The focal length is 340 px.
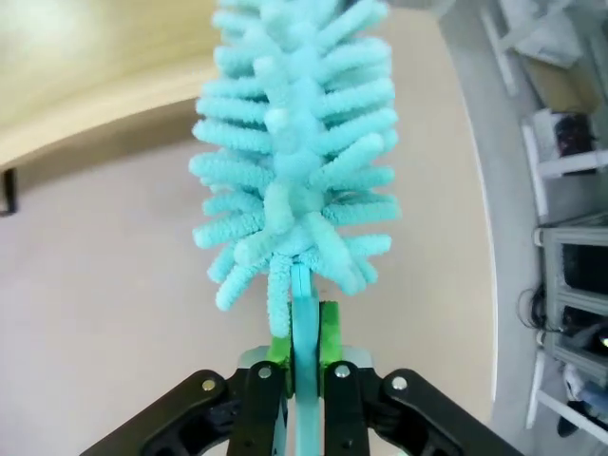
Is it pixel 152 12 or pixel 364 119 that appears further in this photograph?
pixel 152 12

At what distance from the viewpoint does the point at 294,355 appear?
0.381 feet

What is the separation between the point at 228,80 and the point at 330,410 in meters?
0.11

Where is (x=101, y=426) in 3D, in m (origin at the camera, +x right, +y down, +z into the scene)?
(-0.280, 0.263, 0.362)

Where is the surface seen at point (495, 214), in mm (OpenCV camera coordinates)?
(784, -86, 1258)

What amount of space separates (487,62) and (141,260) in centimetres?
153.6

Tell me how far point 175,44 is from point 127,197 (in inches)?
8.34

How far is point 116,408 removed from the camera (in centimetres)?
36.3

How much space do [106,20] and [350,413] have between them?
290 mm

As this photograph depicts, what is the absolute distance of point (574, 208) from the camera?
1.27 metres

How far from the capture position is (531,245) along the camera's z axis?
4.216ft

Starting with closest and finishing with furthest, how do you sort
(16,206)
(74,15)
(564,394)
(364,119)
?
(364,119), (74,15), (16,206), (564,394)

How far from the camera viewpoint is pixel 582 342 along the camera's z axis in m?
1.11

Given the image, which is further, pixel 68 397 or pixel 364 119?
pixel 68 397

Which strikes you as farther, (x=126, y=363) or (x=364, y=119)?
(x=126, y=363)

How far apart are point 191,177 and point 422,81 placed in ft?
0.98

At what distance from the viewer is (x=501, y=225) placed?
4.145ft

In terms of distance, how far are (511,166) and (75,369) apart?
155.2 cm

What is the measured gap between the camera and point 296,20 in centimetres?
9.5

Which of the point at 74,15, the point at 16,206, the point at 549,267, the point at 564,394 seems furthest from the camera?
the point at 564,394

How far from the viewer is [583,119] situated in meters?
1.18

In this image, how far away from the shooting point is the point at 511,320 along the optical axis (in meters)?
1.30

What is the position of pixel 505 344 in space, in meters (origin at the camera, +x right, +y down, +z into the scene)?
(0.903, 0.489, 1.300)
